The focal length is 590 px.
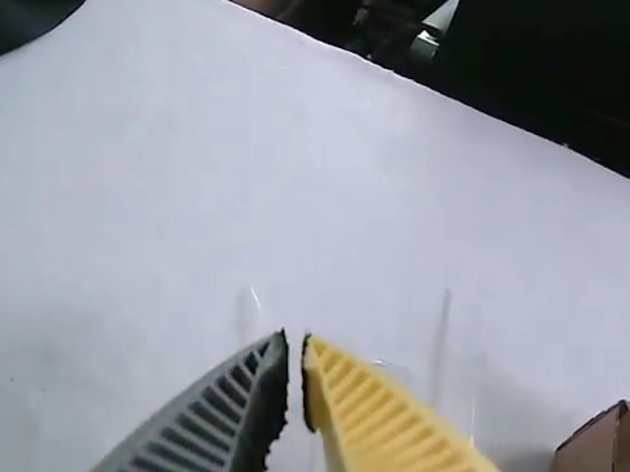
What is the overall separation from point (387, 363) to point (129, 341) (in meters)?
0.118

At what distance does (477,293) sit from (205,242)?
15.0 centimetres

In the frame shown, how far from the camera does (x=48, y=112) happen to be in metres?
0.336

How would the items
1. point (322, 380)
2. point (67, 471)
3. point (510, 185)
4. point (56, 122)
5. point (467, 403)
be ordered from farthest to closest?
point (510, 185) > point (56, 122) > point (467, 403) > point (67, 471) > point (322, 380)

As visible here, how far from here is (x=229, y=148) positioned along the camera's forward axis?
1.153 ft

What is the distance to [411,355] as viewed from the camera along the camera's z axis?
0.940 ft

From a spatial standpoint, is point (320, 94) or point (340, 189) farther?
point (320, 94)

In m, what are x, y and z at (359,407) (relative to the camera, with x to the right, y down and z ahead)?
(0.008, 0.031, 0.107)

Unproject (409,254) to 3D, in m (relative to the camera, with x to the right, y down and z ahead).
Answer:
(0.053, 0.010, 0.330)

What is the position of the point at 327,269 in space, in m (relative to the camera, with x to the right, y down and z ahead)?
(0.007, 0.018, 0.309)

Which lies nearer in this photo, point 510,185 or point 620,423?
point 620,423

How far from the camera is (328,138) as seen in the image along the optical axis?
0.380 m

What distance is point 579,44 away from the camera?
1.897 ft

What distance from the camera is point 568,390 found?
0.294m

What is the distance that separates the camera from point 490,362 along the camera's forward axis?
0.295 metres

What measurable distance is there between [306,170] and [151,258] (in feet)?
0.366

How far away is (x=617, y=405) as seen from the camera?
23.1 cm

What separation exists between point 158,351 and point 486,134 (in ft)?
0.926

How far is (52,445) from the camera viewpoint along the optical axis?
22.3 centimetres

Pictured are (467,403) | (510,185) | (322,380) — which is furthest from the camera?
(510,185)

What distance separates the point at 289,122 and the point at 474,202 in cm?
12.9

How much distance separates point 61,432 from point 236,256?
11.2 centimetres

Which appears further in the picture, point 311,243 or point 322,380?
point 311,243
